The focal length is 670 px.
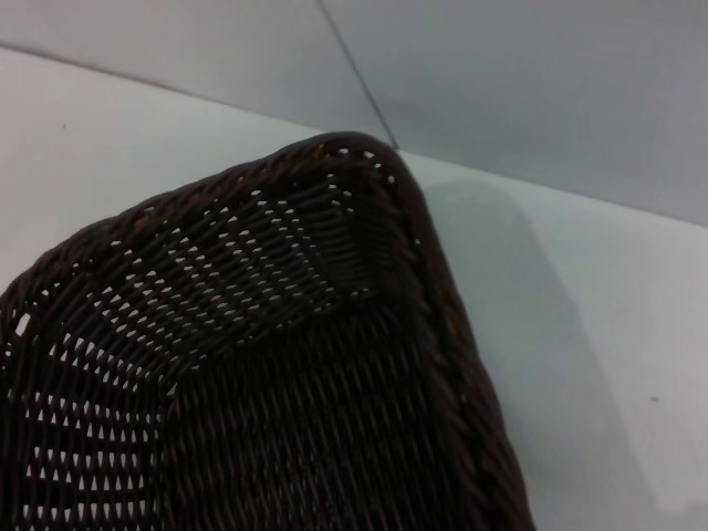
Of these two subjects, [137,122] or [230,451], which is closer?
[230,451]

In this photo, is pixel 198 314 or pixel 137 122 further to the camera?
pixel 137 122

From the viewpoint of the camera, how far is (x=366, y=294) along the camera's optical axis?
13.23 inches

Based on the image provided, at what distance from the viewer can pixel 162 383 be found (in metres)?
0.348

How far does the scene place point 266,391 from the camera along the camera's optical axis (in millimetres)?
333

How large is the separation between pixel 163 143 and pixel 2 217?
0.124 m

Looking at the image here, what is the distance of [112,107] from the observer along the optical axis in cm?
47.2

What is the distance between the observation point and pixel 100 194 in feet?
1.435

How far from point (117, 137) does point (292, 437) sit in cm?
25.5

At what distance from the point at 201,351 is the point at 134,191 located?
0.137 metres

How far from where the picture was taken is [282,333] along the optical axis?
0.345 meters

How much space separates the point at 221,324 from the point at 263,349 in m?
0.025

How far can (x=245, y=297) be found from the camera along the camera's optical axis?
0.328m

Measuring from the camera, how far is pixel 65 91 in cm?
49.8

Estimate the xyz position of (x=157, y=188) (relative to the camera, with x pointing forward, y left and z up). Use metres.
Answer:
(0.425, 0.129, 0.050)

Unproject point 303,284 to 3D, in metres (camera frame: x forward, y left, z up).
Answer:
(0.329, 0.029, -0.009)

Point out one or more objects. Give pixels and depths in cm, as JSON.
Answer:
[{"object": "basket", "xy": [277, 365], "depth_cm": 33.8}]
